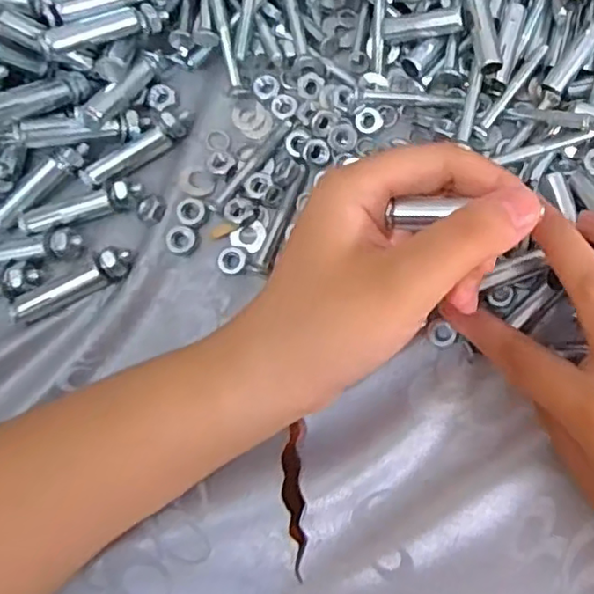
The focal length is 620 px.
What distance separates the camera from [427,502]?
26.8 cm

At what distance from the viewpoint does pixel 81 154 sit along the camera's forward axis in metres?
0.318

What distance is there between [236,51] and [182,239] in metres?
0.094

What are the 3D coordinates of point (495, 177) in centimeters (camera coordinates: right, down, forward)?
(7.2, -4.3, 21.0)

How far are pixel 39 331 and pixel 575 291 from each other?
23.4 centimetres

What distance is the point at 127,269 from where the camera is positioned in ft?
1.009

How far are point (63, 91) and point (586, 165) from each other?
0.246 meters

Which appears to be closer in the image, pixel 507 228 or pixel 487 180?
pixel 507 228

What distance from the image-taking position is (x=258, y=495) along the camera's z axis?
28.0 cm

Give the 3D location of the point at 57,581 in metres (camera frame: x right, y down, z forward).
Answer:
(-0.084, 0.104, 0.273)

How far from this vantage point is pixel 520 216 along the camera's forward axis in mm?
190

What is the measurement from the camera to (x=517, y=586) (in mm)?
255

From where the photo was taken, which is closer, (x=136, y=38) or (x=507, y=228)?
(x=507, y=228)

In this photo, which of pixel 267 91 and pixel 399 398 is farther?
pixel 267 91

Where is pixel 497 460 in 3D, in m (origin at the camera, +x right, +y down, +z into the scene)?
(0.088, 0.070, 0.263)

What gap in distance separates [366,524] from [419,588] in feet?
0.108

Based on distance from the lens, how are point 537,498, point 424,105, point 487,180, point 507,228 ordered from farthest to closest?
1. point 424,105
2. point 537,498
3. point 487,180
4. point 507,228

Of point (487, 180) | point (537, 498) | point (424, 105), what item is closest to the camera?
point (487, 180)

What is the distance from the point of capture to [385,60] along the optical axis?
0.298 meters

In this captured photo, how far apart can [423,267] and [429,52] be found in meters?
0.149

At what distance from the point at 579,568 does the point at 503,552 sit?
0.107ft

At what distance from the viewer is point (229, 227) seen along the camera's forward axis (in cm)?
30.3

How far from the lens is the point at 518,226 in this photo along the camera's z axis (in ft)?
0.622
